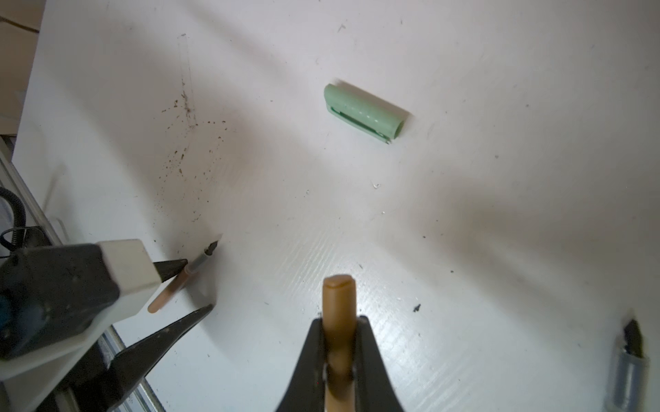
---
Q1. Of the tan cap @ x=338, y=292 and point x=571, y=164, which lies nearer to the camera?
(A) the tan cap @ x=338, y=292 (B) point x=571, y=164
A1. (A)

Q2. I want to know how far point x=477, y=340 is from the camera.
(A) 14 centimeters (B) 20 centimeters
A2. (A)

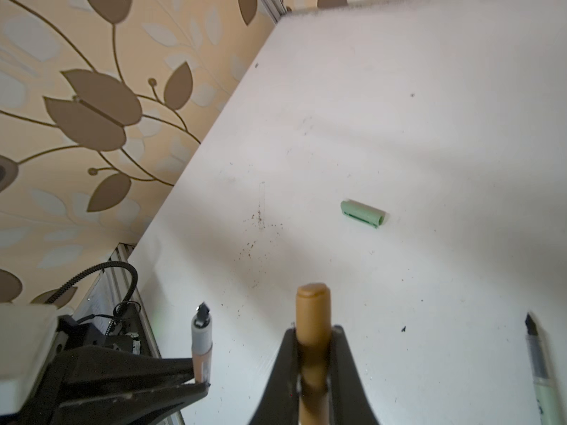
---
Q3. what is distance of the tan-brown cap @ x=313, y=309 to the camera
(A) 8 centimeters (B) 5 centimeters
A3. (A)

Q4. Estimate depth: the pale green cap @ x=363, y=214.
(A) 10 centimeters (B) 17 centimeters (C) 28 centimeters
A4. (C)

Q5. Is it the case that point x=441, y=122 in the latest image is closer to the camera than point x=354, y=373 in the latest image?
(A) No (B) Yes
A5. (A)

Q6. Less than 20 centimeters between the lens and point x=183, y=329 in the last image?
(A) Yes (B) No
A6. (B)

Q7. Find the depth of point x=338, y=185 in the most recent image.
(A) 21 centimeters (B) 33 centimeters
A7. (B)

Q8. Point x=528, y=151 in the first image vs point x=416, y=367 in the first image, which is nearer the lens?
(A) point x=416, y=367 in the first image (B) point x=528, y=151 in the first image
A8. (B)

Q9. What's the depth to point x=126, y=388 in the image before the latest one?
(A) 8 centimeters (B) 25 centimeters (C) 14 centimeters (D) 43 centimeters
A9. (C)

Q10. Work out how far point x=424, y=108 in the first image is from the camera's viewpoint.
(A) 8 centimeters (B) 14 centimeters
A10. (B)

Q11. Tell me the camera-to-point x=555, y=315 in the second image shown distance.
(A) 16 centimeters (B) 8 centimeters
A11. (A)

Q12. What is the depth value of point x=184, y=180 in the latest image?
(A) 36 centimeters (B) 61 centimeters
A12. (B)

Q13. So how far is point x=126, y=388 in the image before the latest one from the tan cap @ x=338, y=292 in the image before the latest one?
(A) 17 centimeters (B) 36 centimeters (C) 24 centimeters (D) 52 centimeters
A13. (A)

